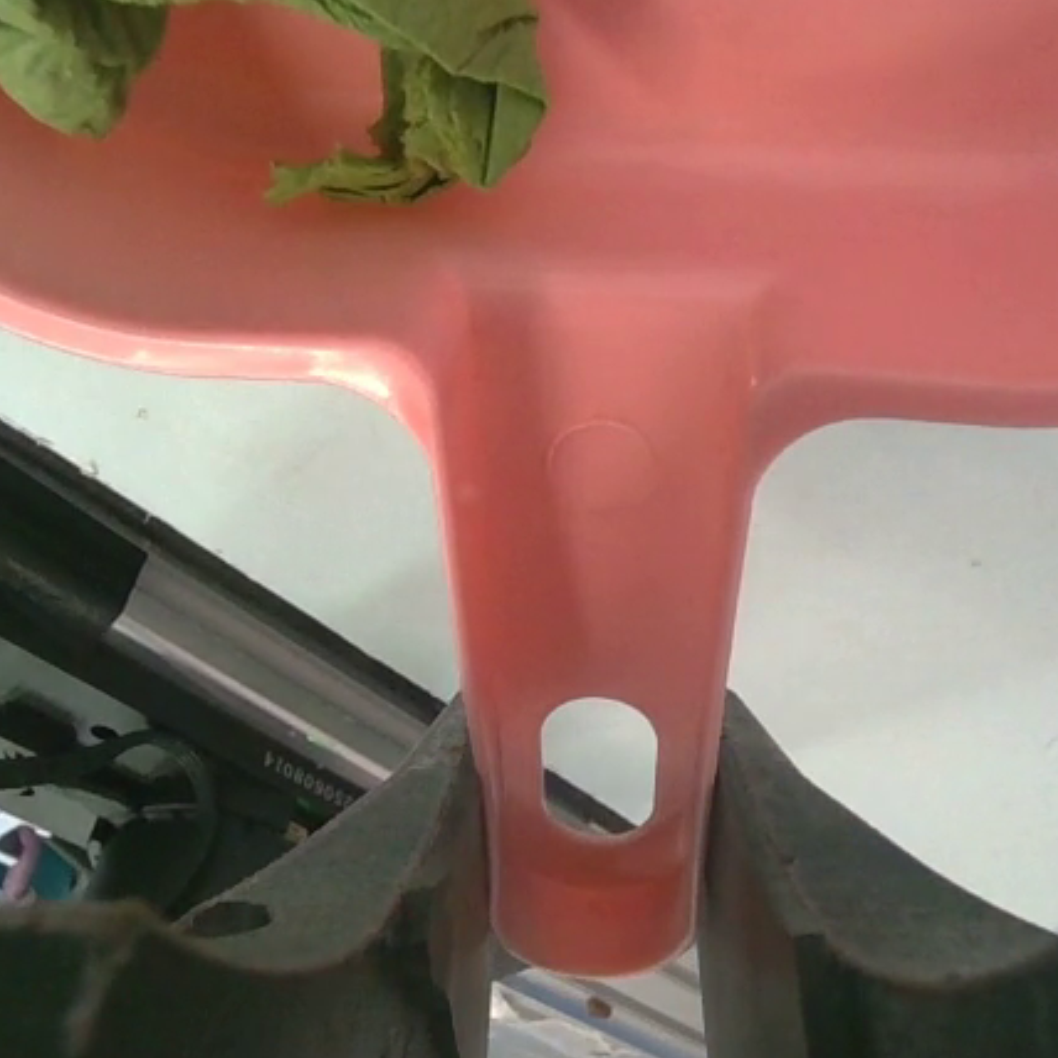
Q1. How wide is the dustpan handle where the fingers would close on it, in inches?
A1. 1.0

